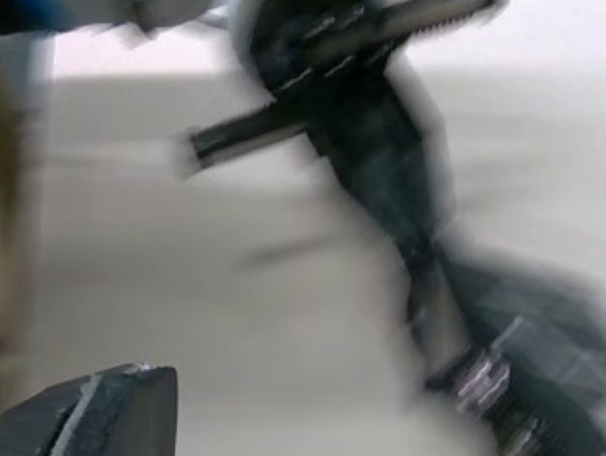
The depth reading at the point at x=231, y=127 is 275 mm.
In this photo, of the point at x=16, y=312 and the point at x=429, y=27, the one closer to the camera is the point at x=429, y=27.
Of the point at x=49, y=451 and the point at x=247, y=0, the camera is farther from the point at x=247, y=0.
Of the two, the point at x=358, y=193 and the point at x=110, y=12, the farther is the point at x=110, y=12.
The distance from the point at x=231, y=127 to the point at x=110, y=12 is 93 mm.
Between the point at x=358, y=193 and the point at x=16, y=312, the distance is 158 mm.
